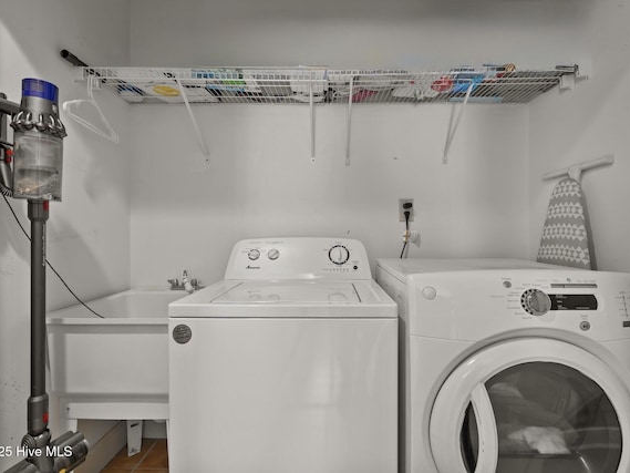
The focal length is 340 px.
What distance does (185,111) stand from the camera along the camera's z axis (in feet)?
6.08

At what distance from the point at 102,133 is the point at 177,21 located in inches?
31.4

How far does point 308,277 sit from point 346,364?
0.60m

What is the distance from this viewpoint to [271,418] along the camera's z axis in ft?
3.35

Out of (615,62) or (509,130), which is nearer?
(615,62)

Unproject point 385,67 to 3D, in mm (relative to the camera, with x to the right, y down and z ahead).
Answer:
(379, -902, 1802)

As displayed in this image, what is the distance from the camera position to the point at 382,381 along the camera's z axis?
3.30 feet

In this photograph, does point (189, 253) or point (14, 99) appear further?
point (189, 253)

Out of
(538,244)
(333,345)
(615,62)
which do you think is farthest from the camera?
(538,244)

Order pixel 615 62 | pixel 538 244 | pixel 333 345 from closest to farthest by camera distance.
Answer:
pixel 333 345 < pixel 615 62 < pixel 538 244

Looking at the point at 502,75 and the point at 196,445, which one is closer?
the point at 196,445

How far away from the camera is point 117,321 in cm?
121

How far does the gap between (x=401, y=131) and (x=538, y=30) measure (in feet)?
2.89

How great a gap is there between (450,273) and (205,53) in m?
1.68

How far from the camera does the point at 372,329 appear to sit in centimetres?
100

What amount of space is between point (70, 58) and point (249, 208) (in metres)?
0.95

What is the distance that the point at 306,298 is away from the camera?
113 cm

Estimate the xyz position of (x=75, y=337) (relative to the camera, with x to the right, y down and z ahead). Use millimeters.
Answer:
(-829, 350, 1210)

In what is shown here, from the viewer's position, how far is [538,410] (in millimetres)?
994

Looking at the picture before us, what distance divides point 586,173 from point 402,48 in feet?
3.53

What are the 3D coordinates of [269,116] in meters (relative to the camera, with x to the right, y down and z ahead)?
(-0.24, -0.64, 1.84)

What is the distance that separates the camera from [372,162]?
1.83m

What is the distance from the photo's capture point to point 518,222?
1.82m
